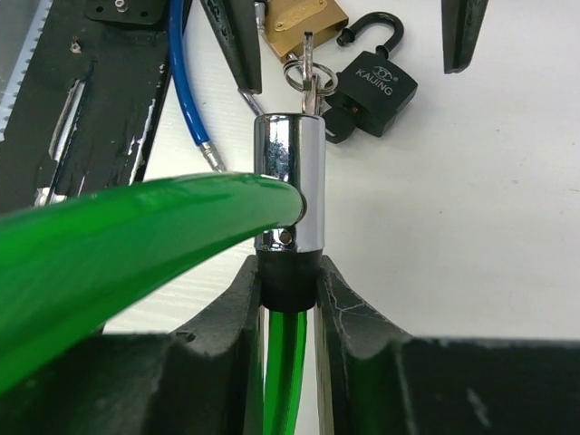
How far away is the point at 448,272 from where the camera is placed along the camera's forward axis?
10.79 inches

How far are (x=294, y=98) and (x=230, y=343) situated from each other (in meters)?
0.274

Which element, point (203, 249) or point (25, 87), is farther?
point (25, 87)

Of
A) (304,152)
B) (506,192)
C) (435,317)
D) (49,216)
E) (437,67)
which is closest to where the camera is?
(49,216)

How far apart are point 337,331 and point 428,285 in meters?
0.215

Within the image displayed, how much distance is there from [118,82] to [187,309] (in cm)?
19.6

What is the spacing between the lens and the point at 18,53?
0.336 metres

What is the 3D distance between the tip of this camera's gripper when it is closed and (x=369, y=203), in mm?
155

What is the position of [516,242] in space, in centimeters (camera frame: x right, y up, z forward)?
(16.3, -1.8, 27.8)

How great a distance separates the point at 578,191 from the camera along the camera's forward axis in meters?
0.286

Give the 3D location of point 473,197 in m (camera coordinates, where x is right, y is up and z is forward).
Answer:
(0.137, 0.015, 0.288)

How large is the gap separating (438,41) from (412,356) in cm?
35.3

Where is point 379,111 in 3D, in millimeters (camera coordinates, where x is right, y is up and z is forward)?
(65, 77, 281)

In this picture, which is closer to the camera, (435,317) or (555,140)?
(435,317)

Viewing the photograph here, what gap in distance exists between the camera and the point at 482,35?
327mm

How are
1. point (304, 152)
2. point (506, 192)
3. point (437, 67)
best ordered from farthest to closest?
point (437, 67) → point (506, 192) → point (304, 152)

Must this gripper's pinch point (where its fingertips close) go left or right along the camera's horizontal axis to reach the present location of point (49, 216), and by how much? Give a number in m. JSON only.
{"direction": "left", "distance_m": 0.030}

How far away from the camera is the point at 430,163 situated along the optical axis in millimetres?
297

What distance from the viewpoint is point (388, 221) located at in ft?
0.938

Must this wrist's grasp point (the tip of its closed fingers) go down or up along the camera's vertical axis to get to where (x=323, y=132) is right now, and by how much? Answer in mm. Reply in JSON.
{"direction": "up", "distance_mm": 42}

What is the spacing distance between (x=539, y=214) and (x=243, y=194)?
28.2 cm

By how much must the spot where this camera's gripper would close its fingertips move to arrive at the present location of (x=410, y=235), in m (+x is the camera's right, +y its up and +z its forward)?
(0.086, 0.004, 0.133)

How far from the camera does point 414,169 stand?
296mm

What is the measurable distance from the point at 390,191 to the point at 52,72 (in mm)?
294

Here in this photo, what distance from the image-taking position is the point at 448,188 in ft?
0.954

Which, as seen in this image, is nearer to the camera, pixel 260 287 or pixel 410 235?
pixel 260 287

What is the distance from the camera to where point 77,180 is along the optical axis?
30.4 centimetres
